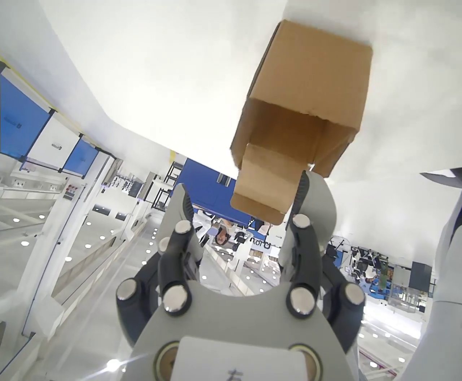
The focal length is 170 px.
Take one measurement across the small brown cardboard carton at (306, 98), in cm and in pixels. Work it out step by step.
Actual span ≈ 21.1 cm
Edges: (268, 222), (328, 32)
Span in pixels = √((328 − 268)² + (222 − 32)²) = 199 px
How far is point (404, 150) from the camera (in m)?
0.215
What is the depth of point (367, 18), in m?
0.113
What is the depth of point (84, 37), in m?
0.217
